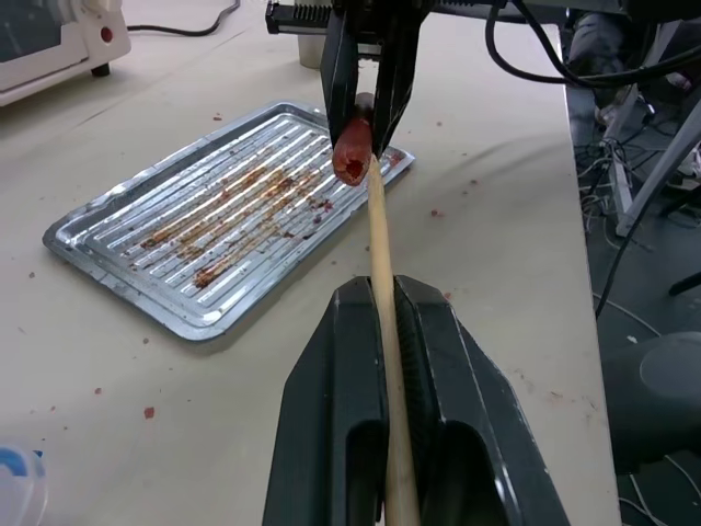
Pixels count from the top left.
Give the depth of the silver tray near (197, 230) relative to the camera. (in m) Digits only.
0.271

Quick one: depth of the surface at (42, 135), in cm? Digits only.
36.8

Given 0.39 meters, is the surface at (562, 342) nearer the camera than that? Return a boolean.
true

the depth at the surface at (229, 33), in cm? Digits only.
58.0

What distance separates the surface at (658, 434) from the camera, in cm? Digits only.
34.3

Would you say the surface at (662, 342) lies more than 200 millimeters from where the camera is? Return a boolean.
true

